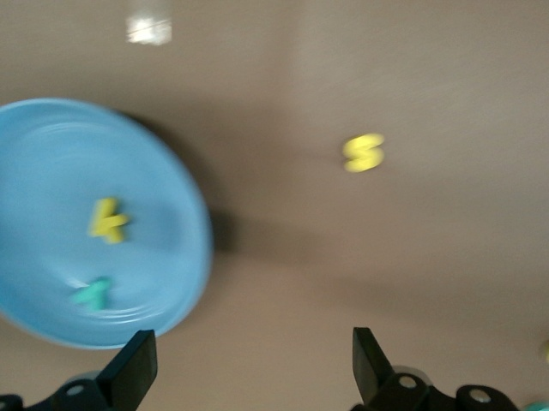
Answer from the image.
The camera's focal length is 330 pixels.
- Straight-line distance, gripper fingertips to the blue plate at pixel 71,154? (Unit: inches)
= 7.6
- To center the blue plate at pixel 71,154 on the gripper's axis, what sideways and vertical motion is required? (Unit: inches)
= 5.6 left, 3.8 up
